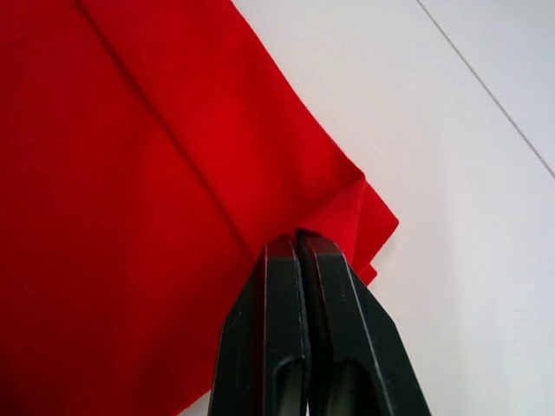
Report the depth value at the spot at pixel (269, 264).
About 7.0 cm from the camera.
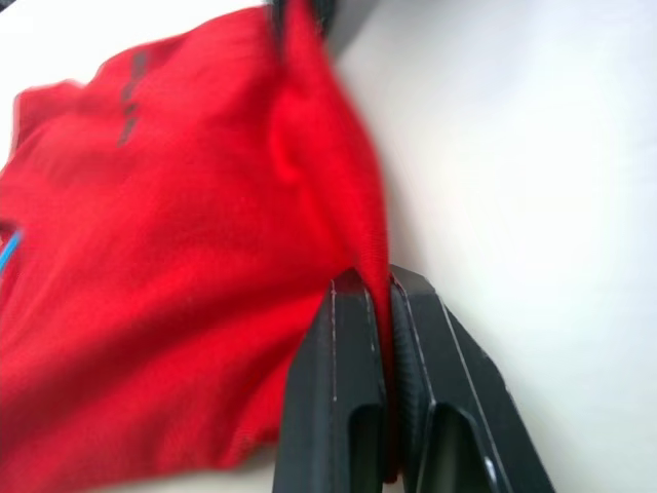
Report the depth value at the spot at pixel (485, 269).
About 9.6 cm from the camera.
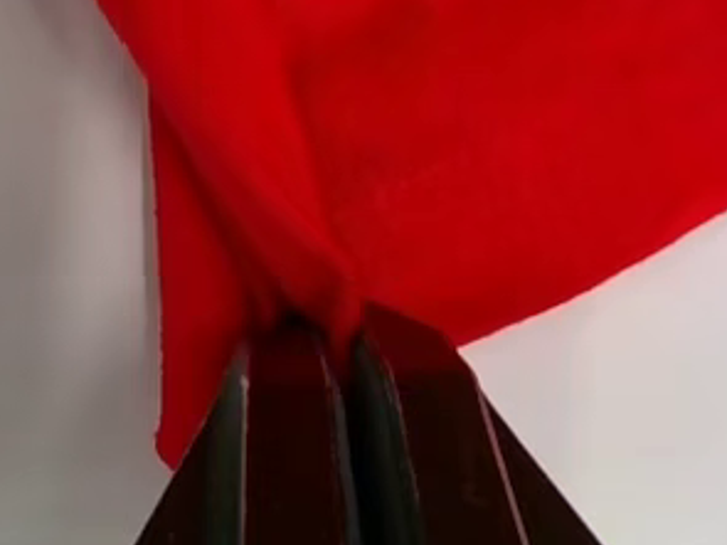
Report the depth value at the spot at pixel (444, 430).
About 7.2 cm from the camera.
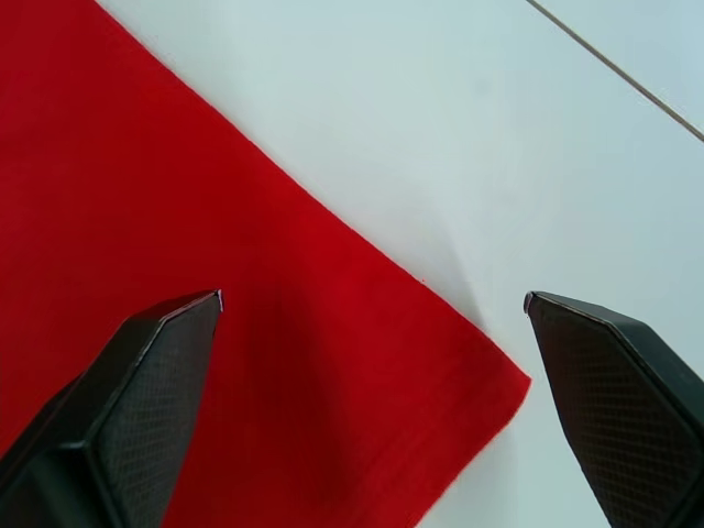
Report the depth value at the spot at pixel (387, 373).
About 10.8 cm from the camera.
